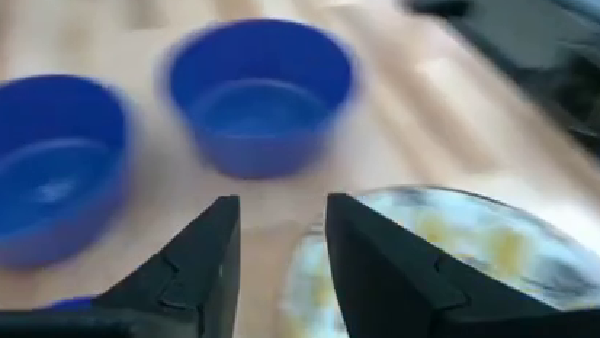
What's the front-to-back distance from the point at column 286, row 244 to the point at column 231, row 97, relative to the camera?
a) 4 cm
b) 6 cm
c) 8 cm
c)
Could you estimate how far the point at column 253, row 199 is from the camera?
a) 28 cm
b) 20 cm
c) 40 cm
a)
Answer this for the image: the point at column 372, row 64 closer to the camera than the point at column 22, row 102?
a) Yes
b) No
b)
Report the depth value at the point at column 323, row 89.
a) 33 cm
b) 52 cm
a)
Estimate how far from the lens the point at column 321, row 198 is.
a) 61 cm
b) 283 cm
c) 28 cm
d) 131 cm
c)
